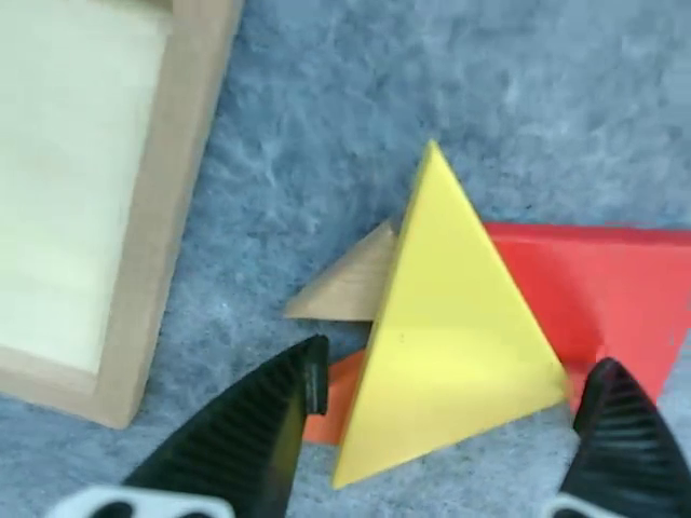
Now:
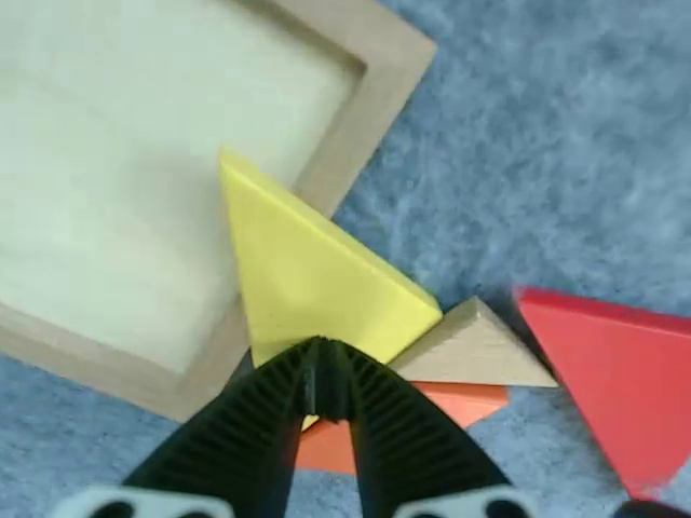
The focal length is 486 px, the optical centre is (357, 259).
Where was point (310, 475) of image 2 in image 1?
hidden
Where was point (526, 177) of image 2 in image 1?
[393, 93]
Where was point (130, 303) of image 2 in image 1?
[28, 301]
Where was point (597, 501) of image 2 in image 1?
hidden
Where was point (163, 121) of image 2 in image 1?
[6, 101]
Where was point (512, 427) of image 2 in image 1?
hidden
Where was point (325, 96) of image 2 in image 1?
[155, 41]
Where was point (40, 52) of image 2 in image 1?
out of view
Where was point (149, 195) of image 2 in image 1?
[14, 183]
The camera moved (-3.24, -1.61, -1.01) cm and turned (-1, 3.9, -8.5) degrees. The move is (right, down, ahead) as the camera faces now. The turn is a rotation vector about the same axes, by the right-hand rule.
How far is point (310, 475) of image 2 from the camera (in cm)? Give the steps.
In image 1: hidden, so can't triangulate
Estimated depth ≈ 16.2 cm
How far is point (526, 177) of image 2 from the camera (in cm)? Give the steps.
In image 1: (393, 93)
Lens distortion: small
Corrected for the turn = (393, 93) rotated by (1, -3.9, 8.5) degrees = (385, 89)
Disparity in x = 385 − 526 = -141 px
Pixels from centre = 385 − 357 = 28 px
Depth = (focal length × move right − pixels from centre × move ahead) / disparity = (486 × (-3.24) − 28 × (-1.01)) / (-141) = (-1574.64 − (-28.28)) / (-141) = -1546.36 / (-141) = 11.0 cm
